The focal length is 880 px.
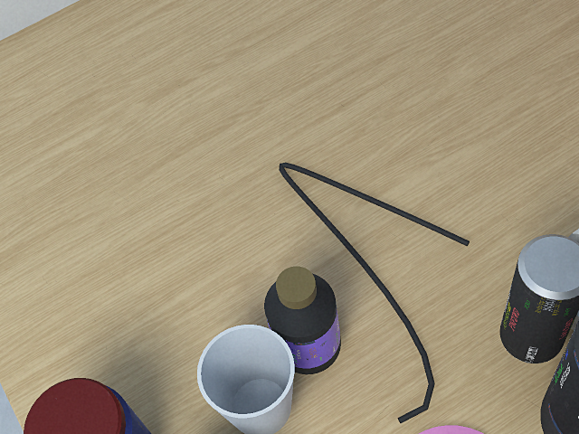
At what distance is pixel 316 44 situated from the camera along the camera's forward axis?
3.063 ft

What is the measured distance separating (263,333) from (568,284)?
22.9 centimetres

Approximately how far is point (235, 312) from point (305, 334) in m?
0.124

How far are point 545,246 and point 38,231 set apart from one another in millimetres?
478

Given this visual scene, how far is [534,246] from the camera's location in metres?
0.640

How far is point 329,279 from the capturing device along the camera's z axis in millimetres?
792

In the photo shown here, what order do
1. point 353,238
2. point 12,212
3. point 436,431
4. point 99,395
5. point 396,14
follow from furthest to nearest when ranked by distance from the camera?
point 396,14 > point 12,212 > point 353,238 > point 436,431 > point 99,395

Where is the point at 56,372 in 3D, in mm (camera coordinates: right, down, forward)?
(-205, 137, 773)

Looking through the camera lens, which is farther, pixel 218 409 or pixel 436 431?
pixel 436 431

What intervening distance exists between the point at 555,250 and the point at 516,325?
8.2 centimetres

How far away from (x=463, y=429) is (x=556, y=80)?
1.225ft

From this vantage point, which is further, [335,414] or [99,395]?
[335,414]

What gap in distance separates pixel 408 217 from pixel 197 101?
10.13 inches

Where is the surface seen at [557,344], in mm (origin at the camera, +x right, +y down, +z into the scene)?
(214, 102, 703)

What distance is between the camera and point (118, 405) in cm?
62.6

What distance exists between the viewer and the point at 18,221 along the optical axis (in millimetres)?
858

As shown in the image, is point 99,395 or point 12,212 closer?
point 99,395

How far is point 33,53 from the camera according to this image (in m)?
0.968

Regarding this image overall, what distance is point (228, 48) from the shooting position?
94.3 centimetres

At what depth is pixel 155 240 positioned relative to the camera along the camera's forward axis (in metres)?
0.832

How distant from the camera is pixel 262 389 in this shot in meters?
0.742

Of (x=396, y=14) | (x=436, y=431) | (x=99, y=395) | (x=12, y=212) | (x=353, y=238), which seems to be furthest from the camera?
(x=396, y=14)

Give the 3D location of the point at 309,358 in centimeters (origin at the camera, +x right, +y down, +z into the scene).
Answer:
(1.7, 11.5, 71.7)
